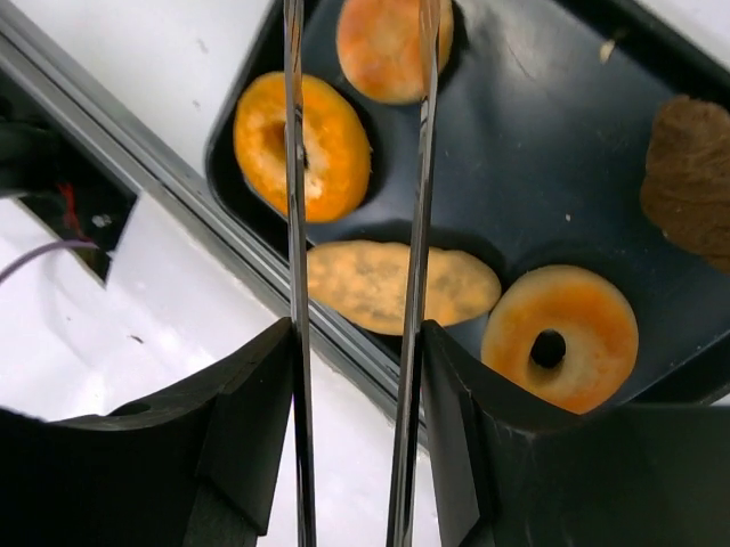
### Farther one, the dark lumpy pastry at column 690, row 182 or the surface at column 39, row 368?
the surface at column 39, row 368

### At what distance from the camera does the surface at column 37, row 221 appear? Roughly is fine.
approximately 44 cm

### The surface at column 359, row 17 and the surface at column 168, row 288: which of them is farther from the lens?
the surface at column 168, row 288

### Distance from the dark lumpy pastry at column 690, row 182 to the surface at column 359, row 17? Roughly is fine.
approximately 18 cm

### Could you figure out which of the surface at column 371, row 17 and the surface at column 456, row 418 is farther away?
the surface at column 371, row 17

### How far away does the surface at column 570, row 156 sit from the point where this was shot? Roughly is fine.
approximately 25 cm

